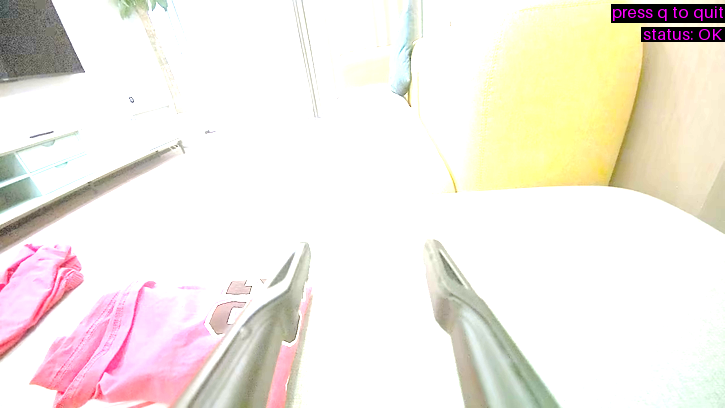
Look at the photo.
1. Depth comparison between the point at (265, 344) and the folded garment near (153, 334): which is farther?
the folded garment near (153, 334)
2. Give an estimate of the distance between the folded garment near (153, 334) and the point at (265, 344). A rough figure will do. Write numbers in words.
two hundred forty millimetres
